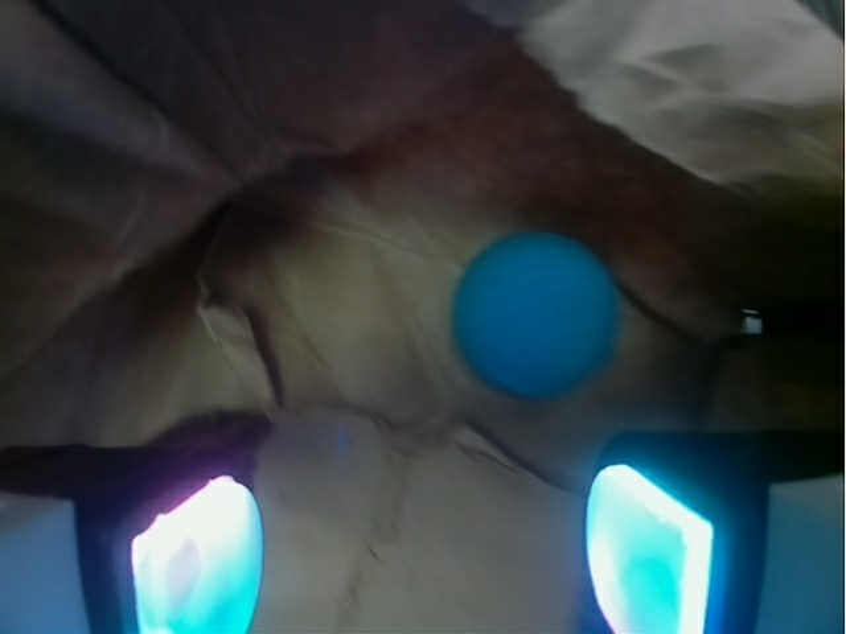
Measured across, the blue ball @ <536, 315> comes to 0.040m.
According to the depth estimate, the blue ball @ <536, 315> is 0.104m from the camera.
